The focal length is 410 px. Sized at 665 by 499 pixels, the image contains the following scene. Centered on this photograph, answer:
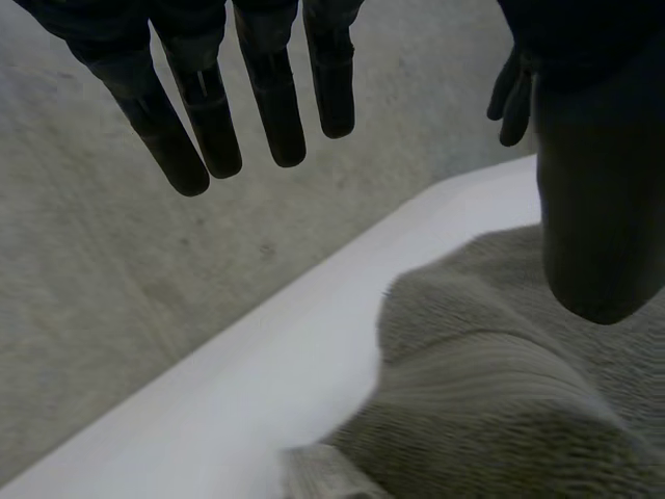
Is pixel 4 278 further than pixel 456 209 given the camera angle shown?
No

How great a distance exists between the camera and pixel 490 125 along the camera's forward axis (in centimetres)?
107.0

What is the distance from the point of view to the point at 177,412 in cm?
43.5

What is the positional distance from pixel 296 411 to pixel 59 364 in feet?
1.281

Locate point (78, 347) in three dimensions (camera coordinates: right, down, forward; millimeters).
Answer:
(-342, 127, 542)

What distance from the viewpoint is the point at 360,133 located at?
0.830 meters

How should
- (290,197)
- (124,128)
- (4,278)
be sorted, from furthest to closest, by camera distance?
(290,197)
(124,128)
(4,278)

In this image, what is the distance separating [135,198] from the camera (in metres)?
0.593

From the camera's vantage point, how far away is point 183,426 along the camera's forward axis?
0.394m

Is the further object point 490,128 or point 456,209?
point 490,128

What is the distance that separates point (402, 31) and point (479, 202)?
525 mm

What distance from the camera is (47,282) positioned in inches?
20.79

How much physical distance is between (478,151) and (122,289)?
0.870 m

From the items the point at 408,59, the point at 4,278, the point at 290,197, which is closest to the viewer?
the point at 4,278

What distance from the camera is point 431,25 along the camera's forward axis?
971mm

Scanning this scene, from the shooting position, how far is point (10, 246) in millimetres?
510

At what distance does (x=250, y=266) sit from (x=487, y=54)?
0.879 m

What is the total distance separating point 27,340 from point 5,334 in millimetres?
24

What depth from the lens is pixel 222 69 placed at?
678 mm

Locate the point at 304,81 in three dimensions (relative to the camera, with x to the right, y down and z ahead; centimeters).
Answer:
(-5.4, -32.3, 76.6)

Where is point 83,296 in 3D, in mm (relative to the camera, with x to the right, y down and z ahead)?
(-339, 60, 549)

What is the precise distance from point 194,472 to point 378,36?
87.3 centimetres

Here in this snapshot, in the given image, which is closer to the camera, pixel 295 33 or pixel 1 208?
pixel 1 208
